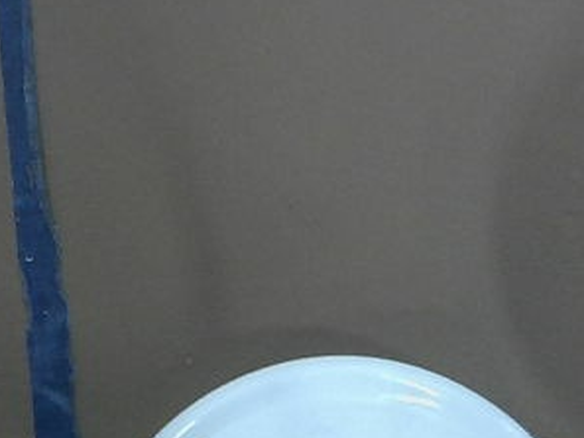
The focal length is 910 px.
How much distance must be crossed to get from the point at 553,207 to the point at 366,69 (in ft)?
0.172

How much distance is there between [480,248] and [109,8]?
10.1 cm

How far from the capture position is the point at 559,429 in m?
0.203

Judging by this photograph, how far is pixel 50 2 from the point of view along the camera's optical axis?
20.8 cm

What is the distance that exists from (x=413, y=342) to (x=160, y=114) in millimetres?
76

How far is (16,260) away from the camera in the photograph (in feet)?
0.673

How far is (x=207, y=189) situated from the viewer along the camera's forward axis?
0.206 metres

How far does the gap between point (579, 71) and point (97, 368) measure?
0.127 meters

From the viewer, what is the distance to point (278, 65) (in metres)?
0.207

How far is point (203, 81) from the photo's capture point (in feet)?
0.678

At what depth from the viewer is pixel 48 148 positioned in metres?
0.206

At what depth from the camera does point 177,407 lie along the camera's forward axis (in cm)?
20.3

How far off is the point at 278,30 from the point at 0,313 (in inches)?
3.51

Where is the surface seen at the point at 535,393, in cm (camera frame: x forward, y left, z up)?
(20.4, -5.4, -3.8)

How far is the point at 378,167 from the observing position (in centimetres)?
20.6

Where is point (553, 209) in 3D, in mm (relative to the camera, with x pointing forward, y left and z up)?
(206, -59, 2)

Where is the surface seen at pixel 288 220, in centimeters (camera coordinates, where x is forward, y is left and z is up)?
(20.5, 0.1, 0.0)

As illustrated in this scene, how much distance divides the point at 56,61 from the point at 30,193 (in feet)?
0.101
